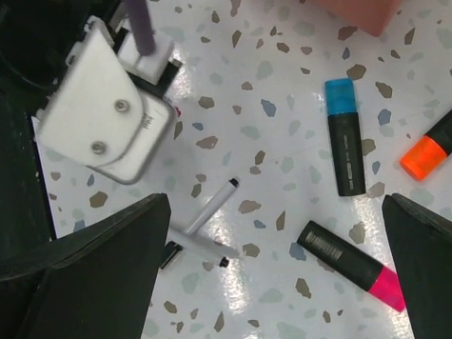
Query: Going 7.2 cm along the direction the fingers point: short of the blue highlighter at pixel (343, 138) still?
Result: Yes.
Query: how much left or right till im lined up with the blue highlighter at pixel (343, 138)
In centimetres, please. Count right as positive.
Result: +5.9
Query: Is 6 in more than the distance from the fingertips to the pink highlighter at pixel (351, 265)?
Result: No.
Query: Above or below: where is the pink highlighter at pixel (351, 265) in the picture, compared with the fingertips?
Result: Below.
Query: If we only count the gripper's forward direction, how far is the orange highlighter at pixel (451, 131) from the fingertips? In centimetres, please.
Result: 14.2
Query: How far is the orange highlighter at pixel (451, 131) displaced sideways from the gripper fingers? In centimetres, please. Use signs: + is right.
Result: +15.1
